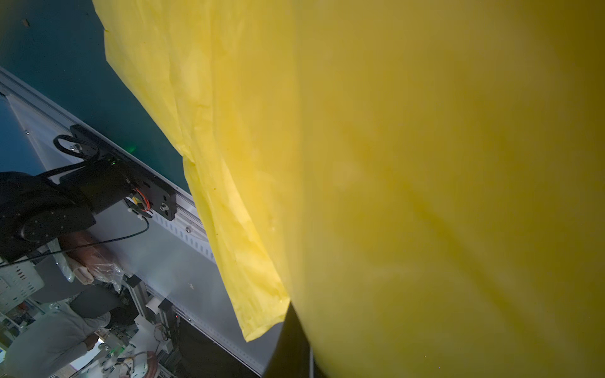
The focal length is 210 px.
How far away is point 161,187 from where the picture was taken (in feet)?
0.99

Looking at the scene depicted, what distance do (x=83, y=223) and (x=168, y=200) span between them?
4.08 inches

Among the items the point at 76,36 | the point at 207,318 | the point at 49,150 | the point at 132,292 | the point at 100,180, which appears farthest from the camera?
the point at 132,292

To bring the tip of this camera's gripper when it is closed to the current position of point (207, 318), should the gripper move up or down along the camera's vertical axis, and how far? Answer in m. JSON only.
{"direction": "down", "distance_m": 0.277}

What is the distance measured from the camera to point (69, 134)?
0.35 metres

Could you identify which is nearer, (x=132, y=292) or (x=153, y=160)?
(x=153, y=160)

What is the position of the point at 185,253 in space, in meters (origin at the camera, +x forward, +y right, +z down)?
(0.404, -0.220, 0.123)

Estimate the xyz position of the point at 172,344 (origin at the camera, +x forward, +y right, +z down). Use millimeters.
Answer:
(831, -504, 588)

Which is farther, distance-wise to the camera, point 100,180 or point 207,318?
point 207,318

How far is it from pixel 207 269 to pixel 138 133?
0.821 ft

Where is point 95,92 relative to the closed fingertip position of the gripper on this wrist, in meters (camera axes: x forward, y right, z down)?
(0.176, -0.267, -0.161)

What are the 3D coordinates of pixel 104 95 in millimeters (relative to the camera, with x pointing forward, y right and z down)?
(267, -249, -105)

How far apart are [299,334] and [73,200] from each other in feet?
1.16

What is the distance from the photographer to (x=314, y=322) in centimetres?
7.1

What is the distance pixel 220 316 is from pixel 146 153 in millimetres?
397

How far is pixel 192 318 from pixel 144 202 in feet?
1.43

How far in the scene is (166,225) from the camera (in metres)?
0.38

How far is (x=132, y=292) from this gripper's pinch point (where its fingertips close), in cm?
83.4

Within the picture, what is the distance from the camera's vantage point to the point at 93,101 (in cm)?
28.3

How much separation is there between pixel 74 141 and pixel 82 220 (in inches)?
5.03

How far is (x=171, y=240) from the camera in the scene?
400mm

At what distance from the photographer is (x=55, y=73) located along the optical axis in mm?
288

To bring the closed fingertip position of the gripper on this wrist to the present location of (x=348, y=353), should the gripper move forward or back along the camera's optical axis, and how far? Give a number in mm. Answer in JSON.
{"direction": "back", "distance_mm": 33}

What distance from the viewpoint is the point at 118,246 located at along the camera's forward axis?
1.811 ft

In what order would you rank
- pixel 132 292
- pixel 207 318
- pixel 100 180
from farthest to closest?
pixel 132 292
pixel 207 318
pixel 100 180

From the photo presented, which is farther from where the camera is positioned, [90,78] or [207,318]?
[207,318]

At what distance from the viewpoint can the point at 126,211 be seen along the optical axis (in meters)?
0.42
